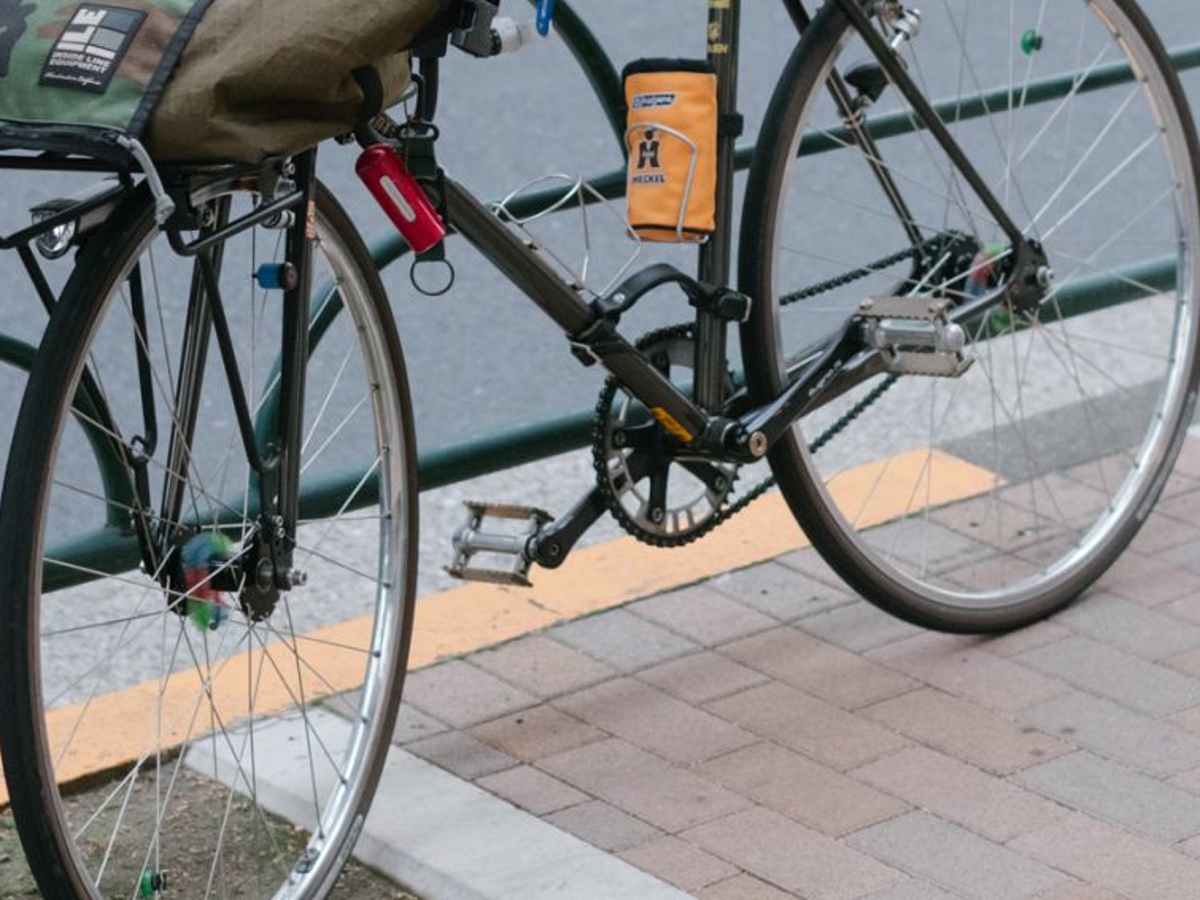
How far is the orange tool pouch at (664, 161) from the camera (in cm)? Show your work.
Edge pixels: (670, 60), (673, 243)
True span ~ 23.7 cm
Apparent span = sqrt((673 - 670)**2 + (243 - 60)**2) = 183 px
Focal length ~ 2820 px
Distance = focal length * true span / apparent span = 2820 * 23.7 / 183 = 365.2 cm
